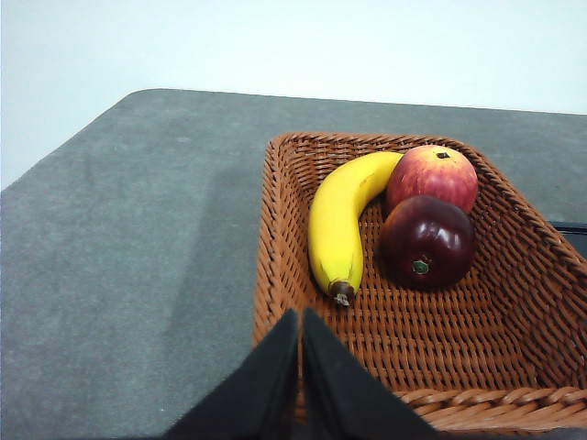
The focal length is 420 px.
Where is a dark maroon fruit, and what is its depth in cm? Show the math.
Position in the image: (426, 245)
Opposite edges: (427, 195), (427, 289)
Apparent span = 289 - 195 = 94 px
True span ≈ 6.4 cm
Distance = focal length · true span / apparent span = 420 · 6.4 / 94 = 28.6 cm
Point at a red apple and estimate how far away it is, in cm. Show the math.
Position in the image: (433, 170)
Opposite edges: (390, 178), (476, 178)
Apparent span = 476 - 390 = 86 px
True span ≈ 6.5 cm
Distance = focal length · true span / apparent span = 420 · 6.5 / 86 = 31.7 cm
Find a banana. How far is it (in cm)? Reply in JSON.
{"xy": [343, 194], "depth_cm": 31.9}
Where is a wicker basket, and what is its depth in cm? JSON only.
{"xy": [483, 353], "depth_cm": 25.2}
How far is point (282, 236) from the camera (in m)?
0.264
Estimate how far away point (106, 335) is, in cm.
25.7
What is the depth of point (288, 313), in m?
0.117
